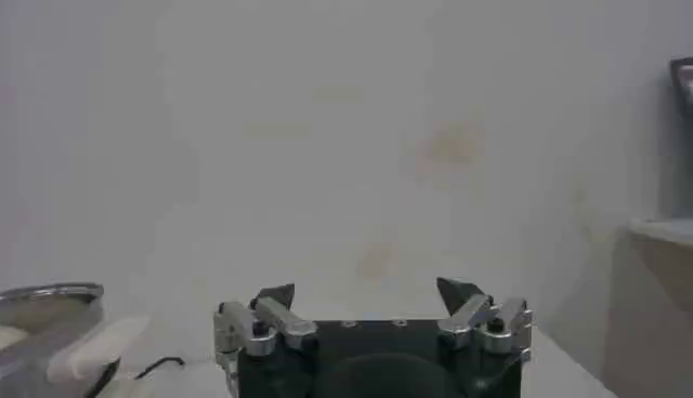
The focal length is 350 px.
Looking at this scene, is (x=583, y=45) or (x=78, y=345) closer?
(x=78, y=345)

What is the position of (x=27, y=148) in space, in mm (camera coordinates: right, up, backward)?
(-530, 91, -574)

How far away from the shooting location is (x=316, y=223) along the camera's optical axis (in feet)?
1.953

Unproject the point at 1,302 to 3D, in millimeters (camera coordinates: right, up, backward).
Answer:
(-403, -114, -406)

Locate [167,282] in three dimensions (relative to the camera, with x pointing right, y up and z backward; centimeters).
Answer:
(-31.6, -13.7, -61.0)

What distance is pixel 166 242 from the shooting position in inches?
23.68

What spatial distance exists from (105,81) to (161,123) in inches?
4.28

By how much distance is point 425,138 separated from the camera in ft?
1.897

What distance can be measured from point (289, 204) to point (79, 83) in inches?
15.31

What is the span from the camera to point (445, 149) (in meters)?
0.580

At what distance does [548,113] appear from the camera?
574mm

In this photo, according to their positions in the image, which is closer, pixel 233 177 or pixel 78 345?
pixel 78 345

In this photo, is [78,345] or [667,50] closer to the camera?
[78,345]

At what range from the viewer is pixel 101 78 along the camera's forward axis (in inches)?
22.08

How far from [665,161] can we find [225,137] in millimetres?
731

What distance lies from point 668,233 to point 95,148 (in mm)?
907

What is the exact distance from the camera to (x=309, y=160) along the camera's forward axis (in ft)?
1.911

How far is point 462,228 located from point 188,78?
51.3 centimetres

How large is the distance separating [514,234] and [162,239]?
600mm

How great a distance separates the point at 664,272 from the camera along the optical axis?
1.961 feet

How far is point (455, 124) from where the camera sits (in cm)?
57.5
